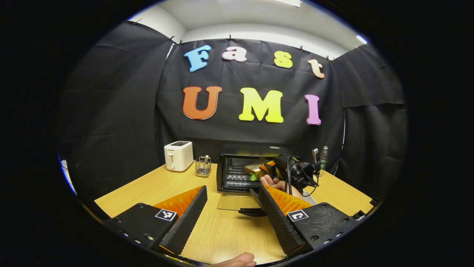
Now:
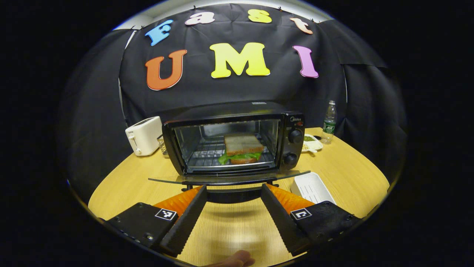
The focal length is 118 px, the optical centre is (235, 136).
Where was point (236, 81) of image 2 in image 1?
[256, 125]
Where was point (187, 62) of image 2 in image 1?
[221, 100]
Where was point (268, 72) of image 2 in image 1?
[282, 120]
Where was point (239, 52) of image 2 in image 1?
[262, 99]
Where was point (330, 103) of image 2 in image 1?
[324, 147]
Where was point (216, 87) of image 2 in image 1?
[241, 127]
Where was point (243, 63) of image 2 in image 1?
[264, 110]
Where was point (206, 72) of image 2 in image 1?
[235, 113]
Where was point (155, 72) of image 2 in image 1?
[192, 100]
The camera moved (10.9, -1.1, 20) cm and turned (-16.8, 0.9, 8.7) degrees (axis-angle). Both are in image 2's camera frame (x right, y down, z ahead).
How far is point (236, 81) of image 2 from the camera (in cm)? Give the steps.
Same point in image 1: (256, 125)
Lens distortion: too large to triangulate
Estimated depth ~ 59.7 cm
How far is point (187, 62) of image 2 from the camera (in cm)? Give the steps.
Same point in image 1: (221, 100)
Lens distortion: too large to triangulate
Estimated depth ~ 53.7 cm
